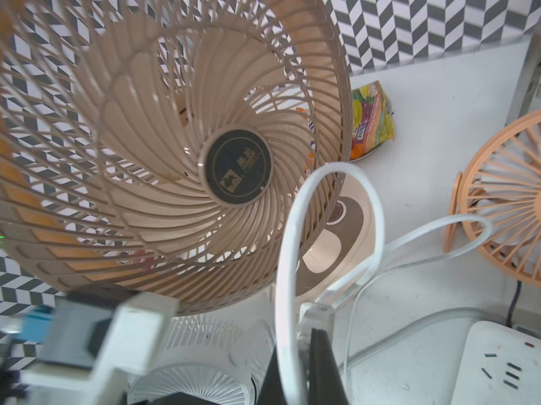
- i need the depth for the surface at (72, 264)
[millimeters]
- Around 137 millimeters
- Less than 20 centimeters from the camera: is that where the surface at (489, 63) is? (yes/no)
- No
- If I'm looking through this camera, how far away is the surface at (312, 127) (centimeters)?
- Around 21.7 centimeters
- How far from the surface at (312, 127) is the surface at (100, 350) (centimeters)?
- Around 20.8 centimeters
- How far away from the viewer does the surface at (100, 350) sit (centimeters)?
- Around 9.8 centimeters
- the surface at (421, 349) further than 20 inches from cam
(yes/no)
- No
